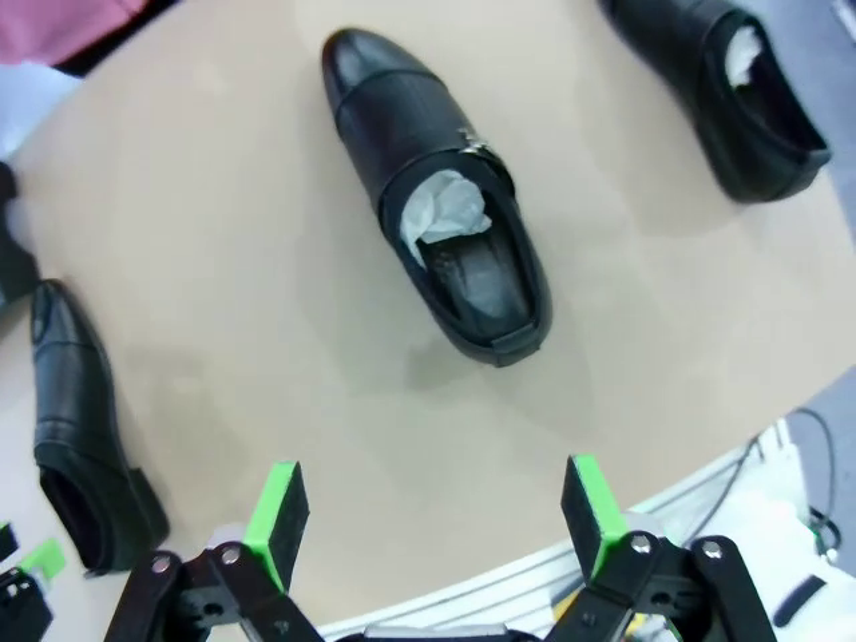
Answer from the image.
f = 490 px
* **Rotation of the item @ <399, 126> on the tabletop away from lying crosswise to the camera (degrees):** 61
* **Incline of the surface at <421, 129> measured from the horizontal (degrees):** 36
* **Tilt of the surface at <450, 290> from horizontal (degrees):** 68
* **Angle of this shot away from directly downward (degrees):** 5
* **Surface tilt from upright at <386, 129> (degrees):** 59
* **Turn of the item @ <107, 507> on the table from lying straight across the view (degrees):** 68
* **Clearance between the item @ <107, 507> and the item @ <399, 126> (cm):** 27.7
